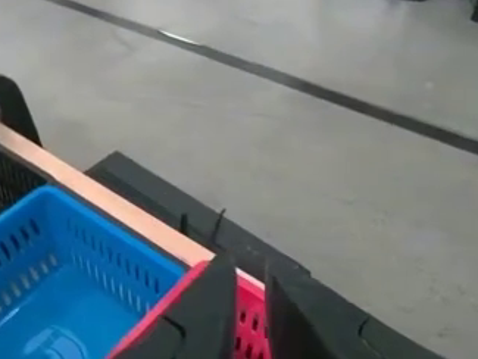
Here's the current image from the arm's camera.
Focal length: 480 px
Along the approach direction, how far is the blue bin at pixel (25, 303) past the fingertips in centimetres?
14.8 centimetres
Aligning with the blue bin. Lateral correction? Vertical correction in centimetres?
11.9 centimetres to the left, then 10.7 centimetres down
